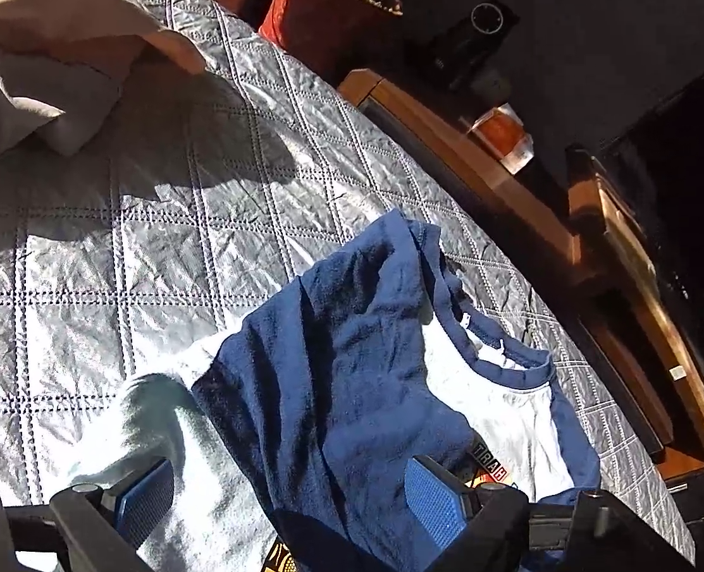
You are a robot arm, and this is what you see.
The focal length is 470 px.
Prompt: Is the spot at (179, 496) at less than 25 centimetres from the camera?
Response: Yes

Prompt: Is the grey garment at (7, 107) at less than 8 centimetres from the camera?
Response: No

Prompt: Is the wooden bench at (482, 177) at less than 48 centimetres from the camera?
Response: No

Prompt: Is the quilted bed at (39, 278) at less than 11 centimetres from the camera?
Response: No

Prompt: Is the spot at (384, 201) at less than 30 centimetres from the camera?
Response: No

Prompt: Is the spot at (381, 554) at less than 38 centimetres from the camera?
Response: Yes

